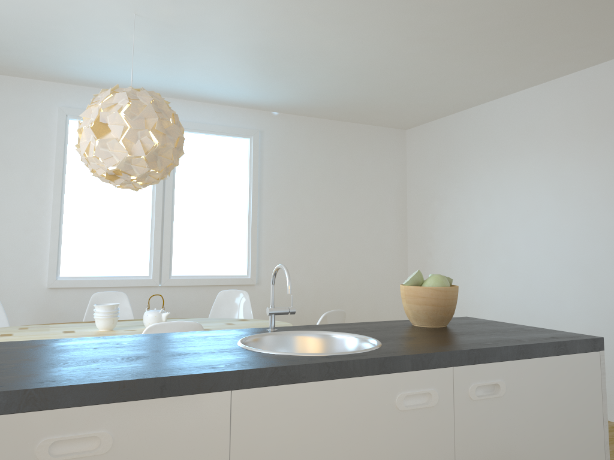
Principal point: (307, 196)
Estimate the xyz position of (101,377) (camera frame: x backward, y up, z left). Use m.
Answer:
(-1.05, -0.36, 0.41)

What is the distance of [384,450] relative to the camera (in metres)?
1.27

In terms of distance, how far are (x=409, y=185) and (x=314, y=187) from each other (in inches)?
48.6

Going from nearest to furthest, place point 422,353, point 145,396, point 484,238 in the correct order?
point 145,396, point 422,353, point 484,238

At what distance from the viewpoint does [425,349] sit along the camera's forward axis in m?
1.40

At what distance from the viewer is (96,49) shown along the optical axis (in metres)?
3.94

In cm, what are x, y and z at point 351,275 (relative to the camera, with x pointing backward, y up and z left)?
(-585, -87, -49)

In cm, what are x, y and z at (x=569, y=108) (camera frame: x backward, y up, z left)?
(-437, 72, -216)

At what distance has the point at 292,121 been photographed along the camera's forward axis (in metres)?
5.71

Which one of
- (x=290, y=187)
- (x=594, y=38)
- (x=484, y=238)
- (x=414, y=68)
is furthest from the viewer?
(x=290, y=187)

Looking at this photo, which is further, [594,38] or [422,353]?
[594,38]

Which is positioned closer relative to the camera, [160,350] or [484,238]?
[160,350]

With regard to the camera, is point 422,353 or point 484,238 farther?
point 484,238

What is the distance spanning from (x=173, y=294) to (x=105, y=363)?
155 inches

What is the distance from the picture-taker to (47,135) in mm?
4644

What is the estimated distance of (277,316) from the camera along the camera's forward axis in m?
5.42

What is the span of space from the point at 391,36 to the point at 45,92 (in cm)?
306

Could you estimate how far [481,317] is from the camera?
5105mm

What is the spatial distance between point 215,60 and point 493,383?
11.1 ft

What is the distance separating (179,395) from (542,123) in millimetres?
4331

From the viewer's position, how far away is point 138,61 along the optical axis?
13.8 feet

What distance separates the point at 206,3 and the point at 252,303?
3.08 meters

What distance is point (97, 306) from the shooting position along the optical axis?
3200 mm
